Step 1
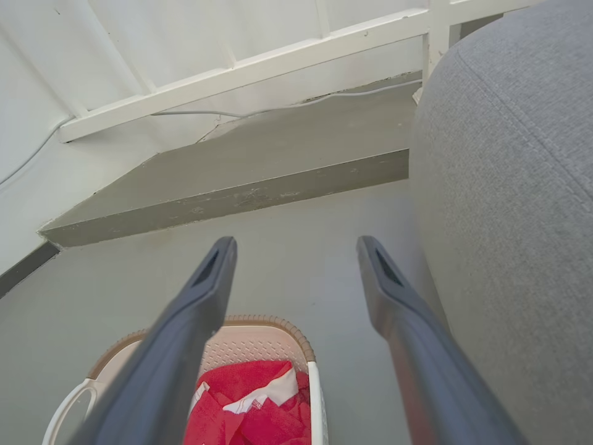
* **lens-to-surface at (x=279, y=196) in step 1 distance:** 66.6cm.
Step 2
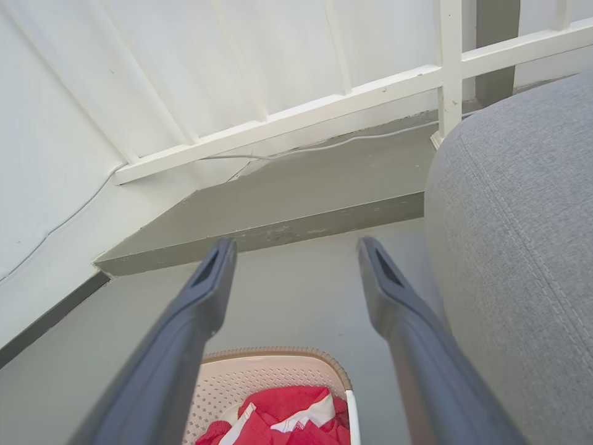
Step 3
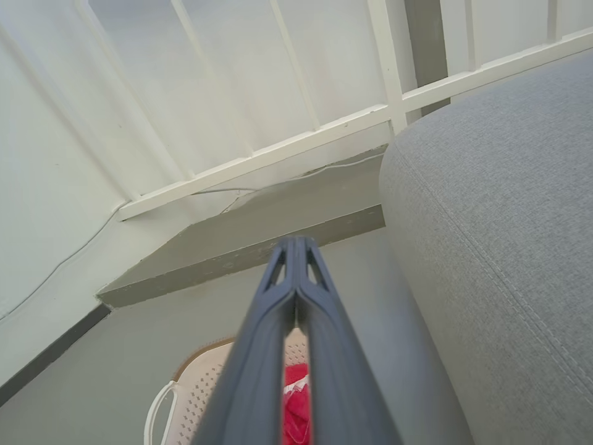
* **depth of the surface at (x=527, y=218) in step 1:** 16.2cm.
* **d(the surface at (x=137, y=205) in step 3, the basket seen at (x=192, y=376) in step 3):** 60.0cm.
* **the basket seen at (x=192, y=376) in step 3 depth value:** 50.4cm.
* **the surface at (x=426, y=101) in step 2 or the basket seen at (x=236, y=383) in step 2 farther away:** The surface at (x=426, y=101) in step 2.
